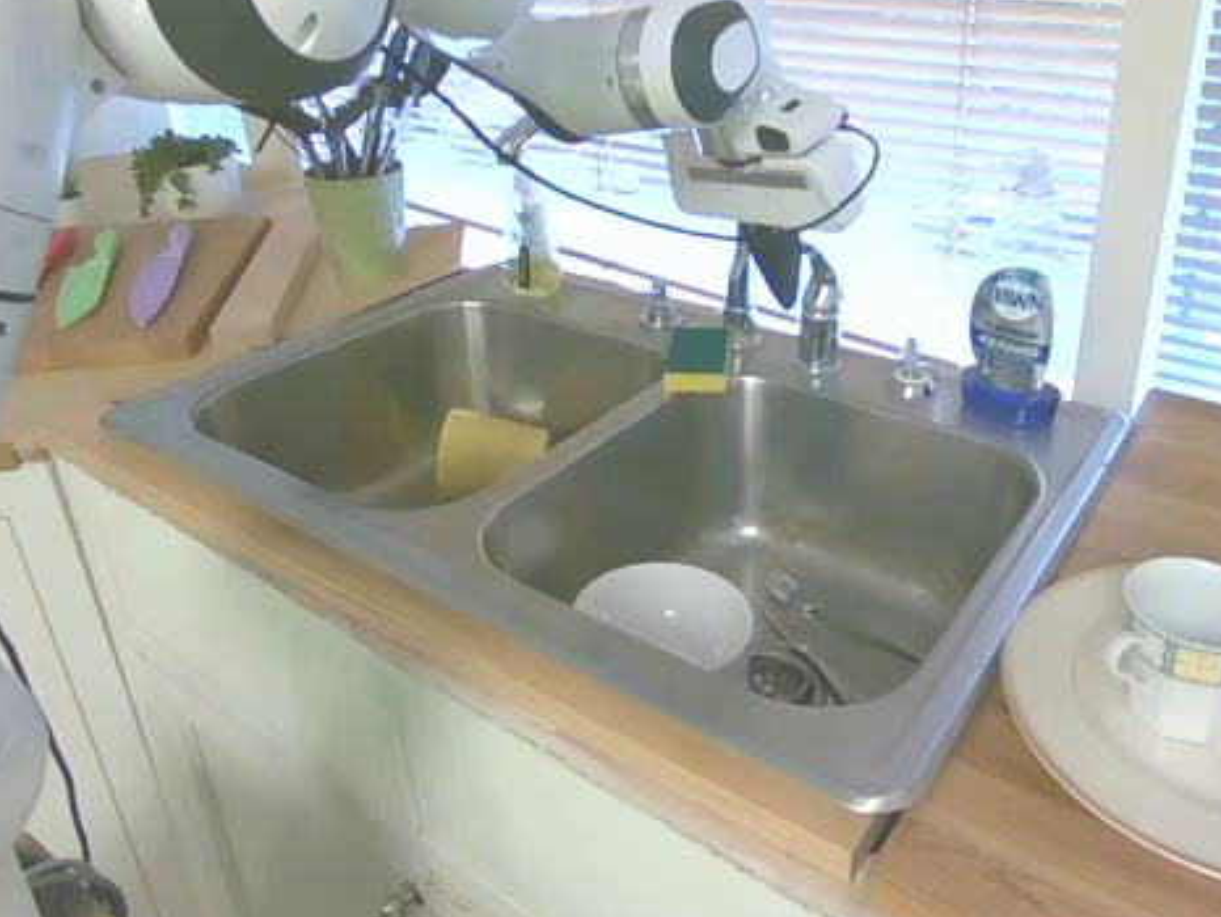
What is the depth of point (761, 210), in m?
0.91
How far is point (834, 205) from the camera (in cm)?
84.3
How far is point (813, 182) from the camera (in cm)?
84.2
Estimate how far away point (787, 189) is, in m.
0.87
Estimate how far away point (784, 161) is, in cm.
84.3
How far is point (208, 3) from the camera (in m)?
0.38
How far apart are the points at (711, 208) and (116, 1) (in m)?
0.60
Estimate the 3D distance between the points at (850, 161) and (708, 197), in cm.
15.3
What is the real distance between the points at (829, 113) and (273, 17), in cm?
52.5
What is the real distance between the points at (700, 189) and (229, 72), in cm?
58.1
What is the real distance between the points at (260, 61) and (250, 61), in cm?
0.4
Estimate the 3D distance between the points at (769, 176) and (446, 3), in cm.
38.2
